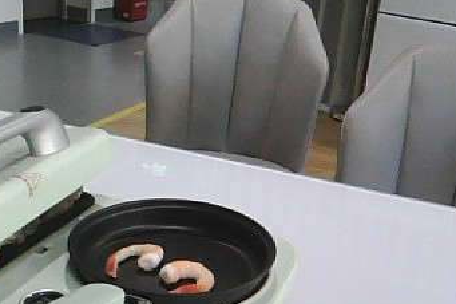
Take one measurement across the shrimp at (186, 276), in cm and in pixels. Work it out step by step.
Physical size ≈ 4.0 cm
Edge pixels: (161, 276), (213, 276)
Apparent size = 213 - 161 = 52 px
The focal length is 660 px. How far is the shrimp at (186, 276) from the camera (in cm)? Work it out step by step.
Depth = focal length · physical size / apparent size = 660 · 4.0 / 52 = 50.8 cm
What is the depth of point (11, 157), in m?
0.53
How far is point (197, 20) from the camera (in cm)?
178.5
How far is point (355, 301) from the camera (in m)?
0.63
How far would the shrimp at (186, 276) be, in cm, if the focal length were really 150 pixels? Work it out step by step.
Depth = focal length · physical size / apparent size = 150 · 4.0 / 52 = 11.5 cm
